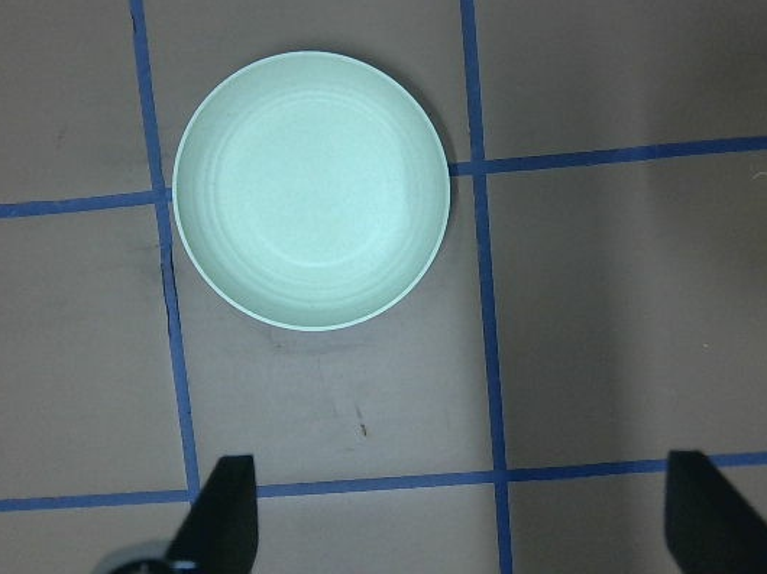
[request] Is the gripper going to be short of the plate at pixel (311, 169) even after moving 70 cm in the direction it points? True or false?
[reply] false
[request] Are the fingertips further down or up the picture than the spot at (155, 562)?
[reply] In the picture, the fingertips appear further up.
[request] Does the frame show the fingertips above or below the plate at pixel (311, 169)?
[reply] In the frame, the fingertips are below the plate at pixel (311, 169).
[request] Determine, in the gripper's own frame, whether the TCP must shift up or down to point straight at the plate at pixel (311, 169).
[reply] Shift up.
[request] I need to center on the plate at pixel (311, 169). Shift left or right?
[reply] It's left for the plate at pixel (311, 169).
